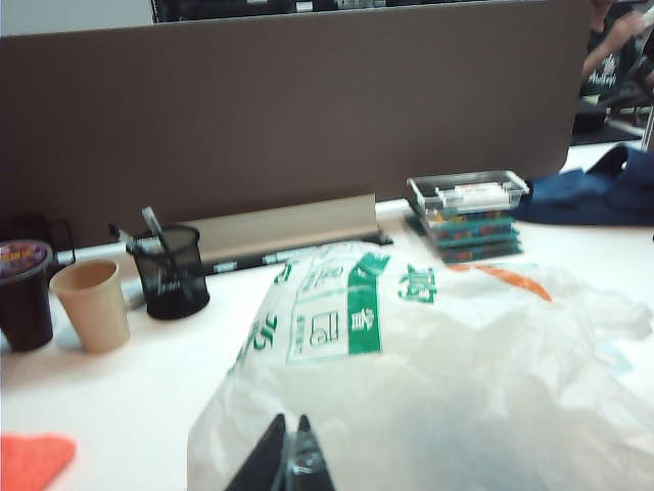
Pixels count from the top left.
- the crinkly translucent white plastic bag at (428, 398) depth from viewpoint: 11 inches.
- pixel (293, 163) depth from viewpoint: 31 inches.
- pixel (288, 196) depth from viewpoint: 32 inches.
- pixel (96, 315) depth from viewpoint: 21 inches.
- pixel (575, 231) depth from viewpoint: 30 inches.
